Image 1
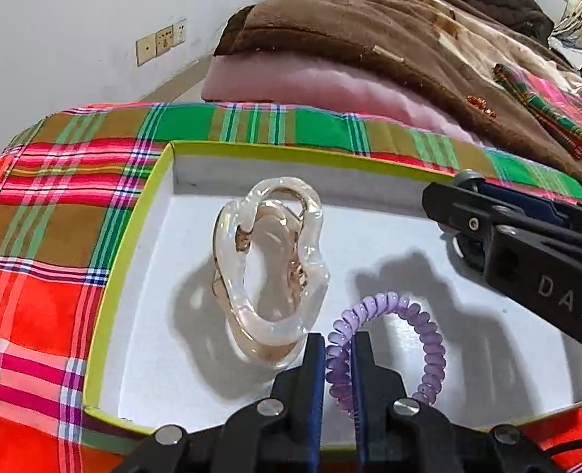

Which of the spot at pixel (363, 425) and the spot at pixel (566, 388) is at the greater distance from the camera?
The spot at pixel (566, 388).
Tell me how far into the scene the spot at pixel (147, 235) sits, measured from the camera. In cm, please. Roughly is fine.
Approximately 16 centimetres.
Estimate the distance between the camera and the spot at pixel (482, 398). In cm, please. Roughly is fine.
Approximately 14 centimetres.
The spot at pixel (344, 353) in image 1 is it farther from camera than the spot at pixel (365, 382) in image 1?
Yes.
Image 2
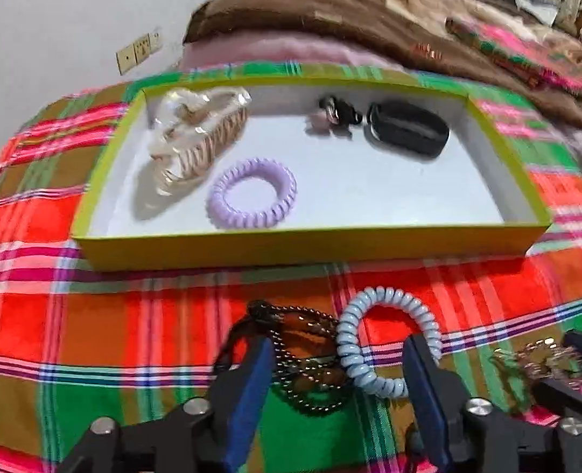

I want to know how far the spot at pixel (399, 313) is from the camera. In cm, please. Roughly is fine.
Approximately 16 centimetres.
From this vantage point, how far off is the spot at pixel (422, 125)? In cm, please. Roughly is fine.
Approximately 26 centimetres.
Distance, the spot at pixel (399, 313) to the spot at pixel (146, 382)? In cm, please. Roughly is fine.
Approximately 13 centimetres.
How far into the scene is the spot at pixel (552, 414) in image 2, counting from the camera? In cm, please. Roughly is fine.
Approximately 12 centimetres.
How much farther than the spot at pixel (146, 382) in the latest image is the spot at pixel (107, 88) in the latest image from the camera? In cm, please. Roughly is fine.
Approximately 17 centimetres.
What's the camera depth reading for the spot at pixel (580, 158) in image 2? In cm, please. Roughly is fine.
Approximately 39 centimetres.
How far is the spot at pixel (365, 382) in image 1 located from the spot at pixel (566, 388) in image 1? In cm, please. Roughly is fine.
Approximately 17 centimetres.
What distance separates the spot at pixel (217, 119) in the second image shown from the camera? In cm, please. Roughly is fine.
Approximately 20 centimetres.
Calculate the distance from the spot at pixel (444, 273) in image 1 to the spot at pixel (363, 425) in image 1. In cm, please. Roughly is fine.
Approximately 14 centimetres.
